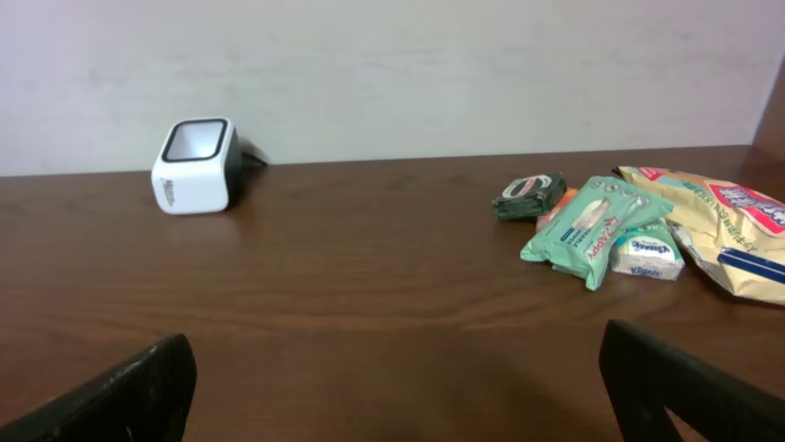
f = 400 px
### Estimate the real-world distance between the white barcode scanner at (200, 157) and the green packet at (611, 206).
45.2 centimetres

### How far away does the small dark packet at (532, 194) sit from the point where this was shot?
42.4 centimetres

### Please tell me how long the small dark packet at (532, 194) is.
7.8 centimetres

